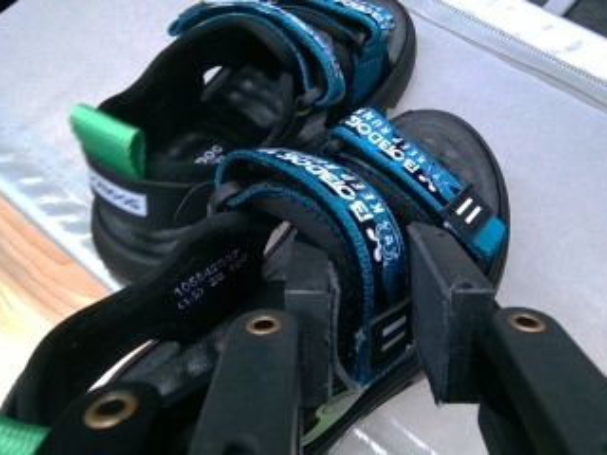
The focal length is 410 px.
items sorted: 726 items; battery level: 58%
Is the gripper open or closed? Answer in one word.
Open
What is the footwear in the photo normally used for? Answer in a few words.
Protecting feet while walking
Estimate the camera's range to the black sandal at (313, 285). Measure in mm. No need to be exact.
77
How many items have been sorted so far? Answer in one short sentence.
So far, 726 items have been sorted.
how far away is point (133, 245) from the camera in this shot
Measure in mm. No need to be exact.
166
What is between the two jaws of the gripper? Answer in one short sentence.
A blue strap of a sandal is between the gripper's jaws.
